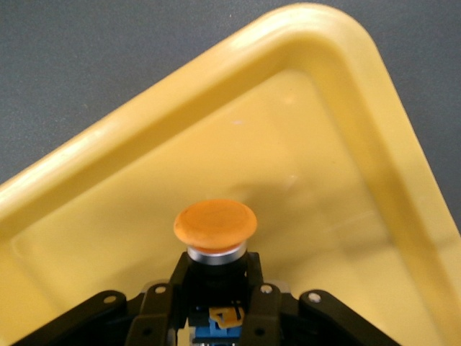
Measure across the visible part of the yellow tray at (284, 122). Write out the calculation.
Real size ≈ 21.1 cm
Opposite edges: (19, 175), (431, 175)
Size in pixels = 431 - 19 = 412 px
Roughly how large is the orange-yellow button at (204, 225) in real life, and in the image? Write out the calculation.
Real size ≈ 3.7 cm
Opposite edges: (174, 225), (256, 225)
Size in pixels = 256 - 174 = 82 px
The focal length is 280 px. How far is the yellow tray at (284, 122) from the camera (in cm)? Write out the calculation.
Depth = focal length · real size / size in pixels = 280 · 21.1 / 412 = 14.3 cm
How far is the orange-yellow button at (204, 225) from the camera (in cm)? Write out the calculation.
Depth = focal length · real size / size in pixels = 280 · 3.7 / 82 = 12.6 cm
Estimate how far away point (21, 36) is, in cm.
15.1
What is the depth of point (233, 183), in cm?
16.6
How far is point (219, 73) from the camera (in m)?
0.126
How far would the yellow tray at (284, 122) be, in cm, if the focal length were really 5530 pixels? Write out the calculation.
Depth = focal length · real size / size in pixels = 5530 · 21.1 / 412 = 283.2 cm
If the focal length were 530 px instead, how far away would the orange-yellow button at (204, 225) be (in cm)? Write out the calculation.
Depth = focal length · real size / size in pixels = 530 · 3.7 / 82 = 23.9 cm
